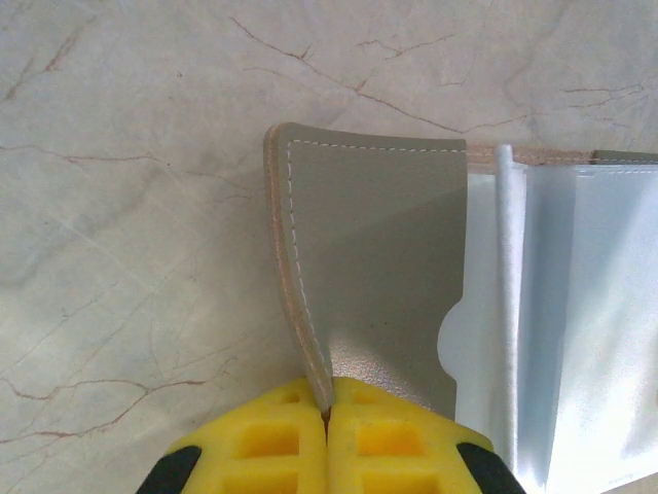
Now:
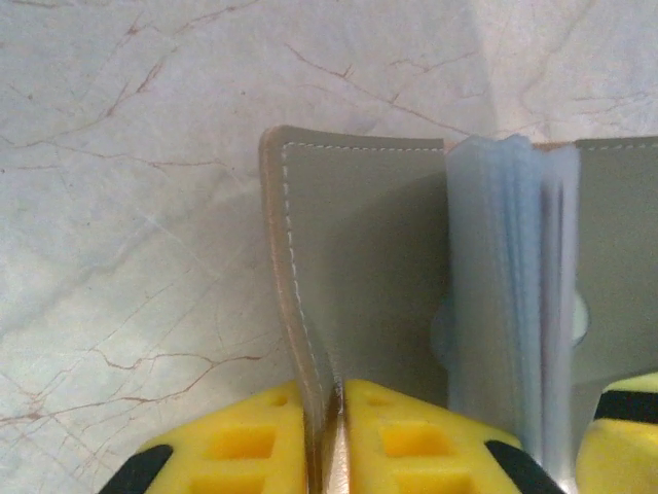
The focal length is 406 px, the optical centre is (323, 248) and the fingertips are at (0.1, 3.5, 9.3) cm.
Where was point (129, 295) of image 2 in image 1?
[41, 314]
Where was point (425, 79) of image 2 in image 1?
[397, 64]
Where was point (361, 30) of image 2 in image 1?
[323, 4]
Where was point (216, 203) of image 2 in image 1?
[148, 205]
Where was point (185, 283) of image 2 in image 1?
[112, 298]
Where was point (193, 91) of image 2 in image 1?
[118, 71]
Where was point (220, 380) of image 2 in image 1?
[156, 408]
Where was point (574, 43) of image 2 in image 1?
[566, 27]
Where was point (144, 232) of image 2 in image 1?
[59, 239]
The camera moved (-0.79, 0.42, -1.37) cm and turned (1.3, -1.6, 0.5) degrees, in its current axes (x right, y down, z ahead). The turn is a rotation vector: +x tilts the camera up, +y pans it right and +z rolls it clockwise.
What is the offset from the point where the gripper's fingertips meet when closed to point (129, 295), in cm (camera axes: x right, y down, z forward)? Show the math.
Same point in image 1: (41, 314)
Lens distortion: small
With the camera's turn undone = (41, 314) rotated by (-1.3, 1.6, -0.5) degrees = (57, 325)
Disparity in x = 57 - 129 = -72 px
Pixels from centre = 57 - 323 = -266 px
Depth = (focal length * move right - pixels from centre * move ahead) / disparity = (406 * (-0.79) - (-266) * (-1.37)) / (-72) = (-320.74 - 364.42) / (-72) = -685.16 / (-72) = 9.5 cm
Right of the camera = (x - centre x) * depth / focal length = (129 - 323) * 9.5 / 406 = -4.5 cm
Down from the camera = (y - centre y) * depth / focal length = (295 - 248) * 9.5 / 406 = 1.1 cm
From the fingertips = (right, down, depth) - fingertips = (-4.5, 1.1, 9.5) - (0.1, 3.5, 9.3) = (-4.6, -2.4, 0.2) cm
If I closed now, would that point be between the fingertips? no
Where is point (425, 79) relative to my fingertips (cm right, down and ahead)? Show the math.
Same point in image 1: (397, 64)
Lens distortion: small
With the camera's turn undone = (397, 64) rotated by (-1.3, 1.6, -0.5) degrees = (406, 73)
Disparity in x = 406 - 425 = -19 px
Pixels from centre = 406 - 323 = 83 px
Depth = (focal length * move right - pixels from centre * move ahead) / disparity = (406 * (-0.79) - 83 * (-1.37)) / (-19) = (-320.74 - (-113.71)) / (-19) = -207.03 / (-19) = 10.9 cm
Right of the camera = (x - centre x) * depth / focal length = (425 - 323) * 10.9 / 406 = 2.7 cm
Down from the camera = (y - centre y) * depth / focal length = (79 - 248) * 10.9 / 406 = -4.5 cm
From the fingertips = (right, down, depth) - fingertips = (2.7, -4.5, 10.9) - (0.1, 3.5, 9.3) = (2.6, -8.0, 1.6) cm
If I closed now, would that point be between the fingertips? no
